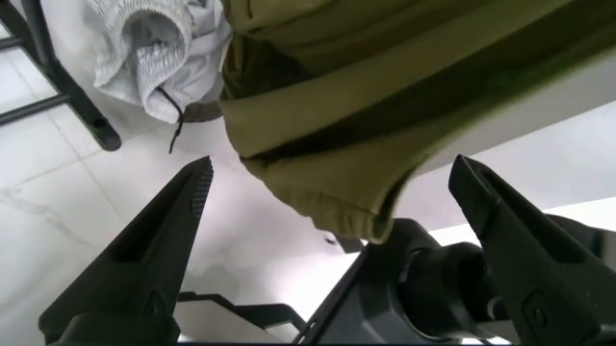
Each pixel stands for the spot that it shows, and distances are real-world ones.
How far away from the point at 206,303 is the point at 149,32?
1.197 feet

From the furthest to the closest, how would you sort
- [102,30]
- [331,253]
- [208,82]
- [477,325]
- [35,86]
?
[331,253] > [35,86] > [208,82] > [102,30] > [477,325]

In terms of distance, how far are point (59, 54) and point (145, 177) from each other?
0.33m

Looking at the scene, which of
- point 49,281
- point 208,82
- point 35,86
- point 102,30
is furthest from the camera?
point 35,86

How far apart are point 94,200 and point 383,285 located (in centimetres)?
60.4

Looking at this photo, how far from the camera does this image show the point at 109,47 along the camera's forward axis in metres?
0.30

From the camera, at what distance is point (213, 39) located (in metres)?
0.35

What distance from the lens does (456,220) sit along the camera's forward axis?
61.4cm

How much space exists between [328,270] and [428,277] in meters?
0.60

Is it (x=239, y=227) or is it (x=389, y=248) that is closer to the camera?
(x=389, y=248)

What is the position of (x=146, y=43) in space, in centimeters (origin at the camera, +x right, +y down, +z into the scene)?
(-16.1, -13.0, 31.1)

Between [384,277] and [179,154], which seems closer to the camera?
[384,277]

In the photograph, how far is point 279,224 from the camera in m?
0.82

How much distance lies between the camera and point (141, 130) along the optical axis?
0.72m

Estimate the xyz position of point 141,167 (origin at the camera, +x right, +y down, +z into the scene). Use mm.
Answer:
(-370, -12, 692)

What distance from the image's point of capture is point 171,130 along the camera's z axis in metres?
0.75

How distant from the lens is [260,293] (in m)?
0.74

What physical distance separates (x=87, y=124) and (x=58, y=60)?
141 mm

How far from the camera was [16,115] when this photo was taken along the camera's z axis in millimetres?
601

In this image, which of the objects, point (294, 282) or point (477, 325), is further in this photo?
point (294, 282)

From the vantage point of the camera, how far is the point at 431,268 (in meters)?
0.28

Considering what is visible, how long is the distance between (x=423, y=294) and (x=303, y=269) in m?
0.57

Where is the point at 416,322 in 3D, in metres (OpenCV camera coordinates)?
(0.103, 0.141, 0.291)
